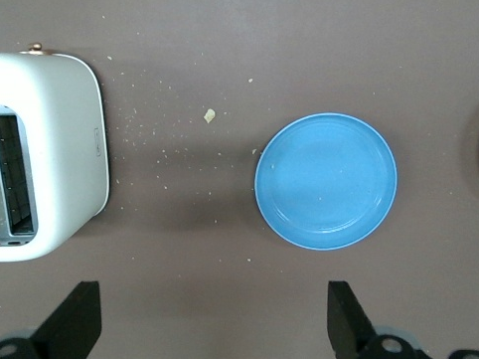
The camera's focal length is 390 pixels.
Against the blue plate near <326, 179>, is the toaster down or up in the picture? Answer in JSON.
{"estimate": "up"}
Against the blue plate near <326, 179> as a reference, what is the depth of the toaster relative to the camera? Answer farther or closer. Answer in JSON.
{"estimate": "closer"}
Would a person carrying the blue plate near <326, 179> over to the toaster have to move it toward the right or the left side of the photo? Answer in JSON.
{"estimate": "left"}
